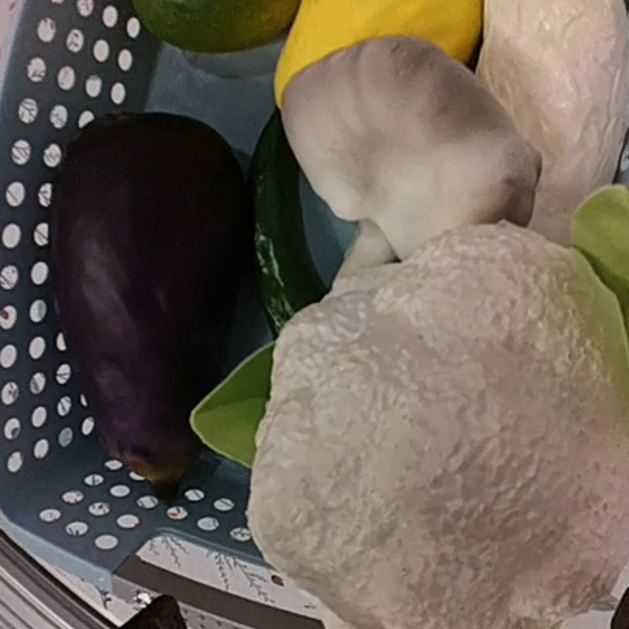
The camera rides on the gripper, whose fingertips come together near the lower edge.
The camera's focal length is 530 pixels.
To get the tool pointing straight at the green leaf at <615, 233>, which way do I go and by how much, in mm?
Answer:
Right: 43 mm; up: 68 mm.
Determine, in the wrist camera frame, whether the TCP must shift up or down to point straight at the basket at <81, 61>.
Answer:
Up.
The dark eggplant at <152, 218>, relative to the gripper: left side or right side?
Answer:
Left.
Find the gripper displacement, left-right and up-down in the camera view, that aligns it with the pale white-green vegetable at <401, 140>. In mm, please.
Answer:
Right: 1 mm; up: 83 mm.
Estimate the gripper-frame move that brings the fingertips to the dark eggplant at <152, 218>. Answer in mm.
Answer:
Left: 73 mm; up: 63 mm; forward: 88 mm.
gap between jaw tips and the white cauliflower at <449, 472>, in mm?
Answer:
~32 mm.
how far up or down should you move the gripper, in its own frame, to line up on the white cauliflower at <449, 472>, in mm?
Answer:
Up: 27 mm.
